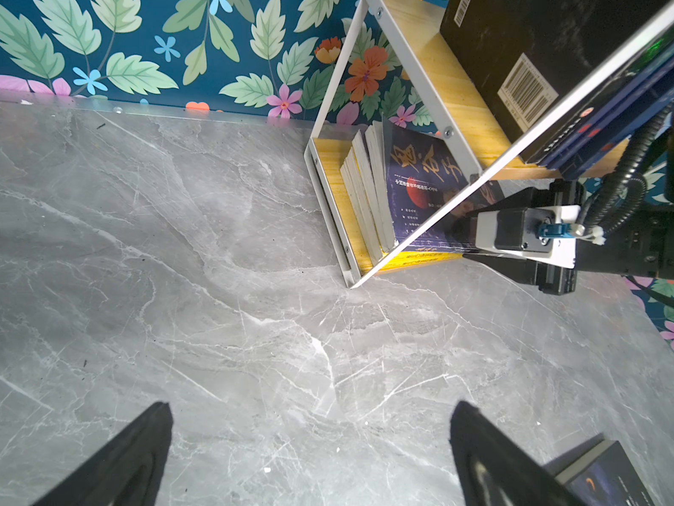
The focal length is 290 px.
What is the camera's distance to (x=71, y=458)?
0.194 metres

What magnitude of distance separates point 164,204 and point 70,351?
15.9cm

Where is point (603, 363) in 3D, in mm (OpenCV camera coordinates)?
(434, 169, 506)

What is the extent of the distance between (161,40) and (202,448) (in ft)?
1.359

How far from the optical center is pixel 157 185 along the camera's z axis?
0.314 meters

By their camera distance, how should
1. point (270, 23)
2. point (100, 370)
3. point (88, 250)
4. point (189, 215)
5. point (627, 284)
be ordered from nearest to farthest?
point (100, 370) < point (88, 250) < point (189, 215) < point (270, 23) < point (627, 284)

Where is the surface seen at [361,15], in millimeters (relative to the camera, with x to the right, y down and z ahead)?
(22, -214, 280)

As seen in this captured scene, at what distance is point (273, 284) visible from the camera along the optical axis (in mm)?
323

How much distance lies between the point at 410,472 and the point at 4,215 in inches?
18.07

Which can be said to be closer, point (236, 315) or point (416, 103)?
point (236, 315)

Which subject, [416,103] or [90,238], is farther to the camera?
[416,103]

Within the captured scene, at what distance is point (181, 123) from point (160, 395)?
31.2 cm

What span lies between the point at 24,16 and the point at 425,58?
1.295ft

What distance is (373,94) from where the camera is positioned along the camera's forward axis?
1.650ft

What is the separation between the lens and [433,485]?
0.303 metres

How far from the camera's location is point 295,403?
278mm

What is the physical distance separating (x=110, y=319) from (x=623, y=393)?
0.722 metres

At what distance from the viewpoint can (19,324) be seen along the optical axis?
0.212 metres

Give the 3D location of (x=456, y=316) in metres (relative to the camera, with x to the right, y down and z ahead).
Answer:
(0.166, 0.084, 0.417)

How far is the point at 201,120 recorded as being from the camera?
385 mm

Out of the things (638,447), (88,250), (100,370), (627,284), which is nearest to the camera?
(100,370)

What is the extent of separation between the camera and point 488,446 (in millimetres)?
78

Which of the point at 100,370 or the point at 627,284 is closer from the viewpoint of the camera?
the point at 100,370
